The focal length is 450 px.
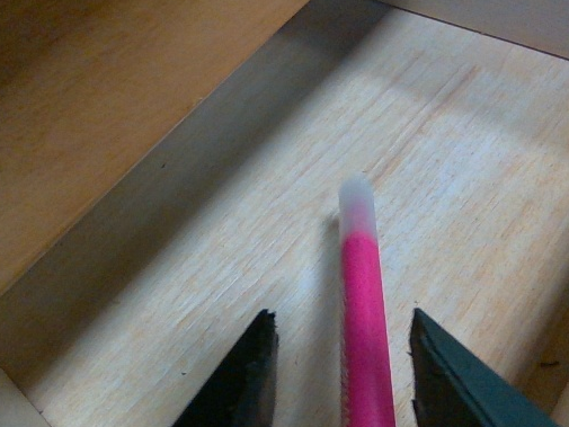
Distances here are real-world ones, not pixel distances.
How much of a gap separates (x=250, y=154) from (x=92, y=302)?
123 millimetres

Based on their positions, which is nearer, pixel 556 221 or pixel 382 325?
pixel 382 325

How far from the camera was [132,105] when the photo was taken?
0.13m

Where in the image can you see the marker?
[366, 357]

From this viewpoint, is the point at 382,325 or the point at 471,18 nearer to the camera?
the point at 382,325

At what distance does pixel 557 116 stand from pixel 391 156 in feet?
0.31

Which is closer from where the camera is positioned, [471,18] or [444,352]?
[444,352]

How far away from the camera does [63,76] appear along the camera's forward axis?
109 mm

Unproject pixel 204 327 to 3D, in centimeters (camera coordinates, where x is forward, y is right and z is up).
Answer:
(21.9, -3.9, -5.6)

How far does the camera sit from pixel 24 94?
0.10 metres

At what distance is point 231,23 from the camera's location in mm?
144

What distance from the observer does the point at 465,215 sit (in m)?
0.23

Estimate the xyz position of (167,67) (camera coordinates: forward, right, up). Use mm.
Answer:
(132, -34, 42)

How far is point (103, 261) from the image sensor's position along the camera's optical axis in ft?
0.82

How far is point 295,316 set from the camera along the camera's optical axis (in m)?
0.21

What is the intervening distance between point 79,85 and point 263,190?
153 mm

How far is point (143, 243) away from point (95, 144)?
13.8 centimetres

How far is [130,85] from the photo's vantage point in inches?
4.91
